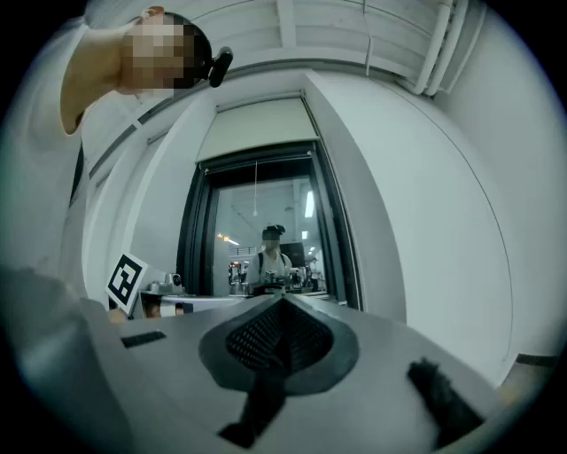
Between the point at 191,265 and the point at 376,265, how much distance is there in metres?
0.75

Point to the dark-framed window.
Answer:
(265, 238)

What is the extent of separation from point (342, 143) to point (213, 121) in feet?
3.39

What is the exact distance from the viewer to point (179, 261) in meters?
0.52

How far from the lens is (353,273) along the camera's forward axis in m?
0.45

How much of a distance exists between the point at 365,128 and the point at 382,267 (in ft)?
1.50

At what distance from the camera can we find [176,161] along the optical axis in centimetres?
53.0

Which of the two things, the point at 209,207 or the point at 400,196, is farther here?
the point at 209,207

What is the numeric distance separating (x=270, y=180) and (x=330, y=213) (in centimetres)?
41.4

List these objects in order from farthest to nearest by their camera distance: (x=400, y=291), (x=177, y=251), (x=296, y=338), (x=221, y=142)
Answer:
1. (x=221, y=142)
2. (x=177, y=251)
3. (x=400, y=291)
4. (x=296, y=338)

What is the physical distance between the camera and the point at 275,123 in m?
0.74

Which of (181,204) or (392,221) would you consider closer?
(392,221)

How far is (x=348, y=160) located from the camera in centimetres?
44.3

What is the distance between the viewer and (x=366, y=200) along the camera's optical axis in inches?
14.75

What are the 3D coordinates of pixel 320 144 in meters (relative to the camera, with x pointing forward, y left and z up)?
(0.647, -0.195, 0.450)

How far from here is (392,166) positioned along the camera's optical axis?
29.3 centimetres

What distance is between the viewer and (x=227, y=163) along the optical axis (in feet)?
2.29

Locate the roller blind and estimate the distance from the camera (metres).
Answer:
[258, 129], 0.729 metres

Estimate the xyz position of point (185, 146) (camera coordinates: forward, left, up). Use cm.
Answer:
(58.1, 55.3, 44.8)
